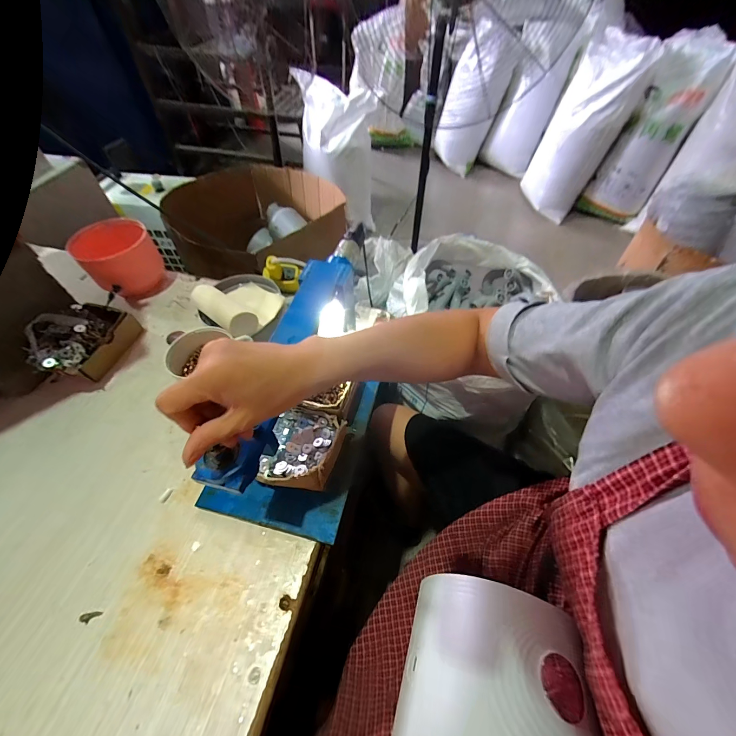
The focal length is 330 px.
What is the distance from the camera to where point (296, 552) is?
0.42 m

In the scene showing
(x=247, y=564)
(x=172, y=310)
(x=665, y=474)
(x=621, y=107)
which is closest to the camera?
(x=665, y=474)

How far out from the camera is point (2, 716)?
347 mm

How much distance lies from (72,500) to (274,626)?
35.5 cm

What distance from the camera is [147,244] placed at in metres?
0.70

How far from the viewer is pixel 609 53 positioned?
5.987 ft

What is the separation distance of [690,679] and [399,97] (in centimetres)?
295.3

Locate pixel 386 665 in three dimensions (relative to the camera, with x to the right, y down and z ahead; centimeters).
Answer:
(2.5, 41.5, 45.5)

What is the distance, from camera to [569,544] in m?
0.29

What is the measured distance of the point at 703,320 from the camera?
0.664 ft

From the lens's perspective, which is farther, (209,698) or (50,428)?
(50,428)

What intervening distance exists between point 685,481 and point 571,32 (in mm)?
2226

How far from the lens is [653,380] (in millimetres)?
222

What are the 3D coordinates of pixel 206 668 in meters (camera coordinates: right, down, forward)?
(-0.179, 0.332, 0.362)

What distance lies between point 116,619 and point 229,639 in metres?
0.14

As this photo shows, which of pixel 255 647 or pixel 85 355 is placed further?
pixel 85 355

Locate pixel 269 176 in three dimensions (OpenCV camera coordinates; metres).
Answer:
(-0.399, -0.779, 1.326)

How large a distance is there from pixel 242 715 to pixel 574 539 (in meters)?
0.38

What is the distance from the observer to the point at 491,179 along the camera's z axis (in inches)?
95.53

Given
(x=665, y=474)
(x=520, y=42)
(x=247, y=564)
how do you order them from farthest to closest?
(x=520, y=42) > (x=247, y=564) > (x=665, y=474)

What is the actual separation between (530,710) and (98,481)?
0.59 metres

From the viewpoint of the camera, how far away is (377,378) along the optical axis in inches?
13.48

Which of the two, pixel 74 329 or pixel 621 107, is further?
pixel 621 107
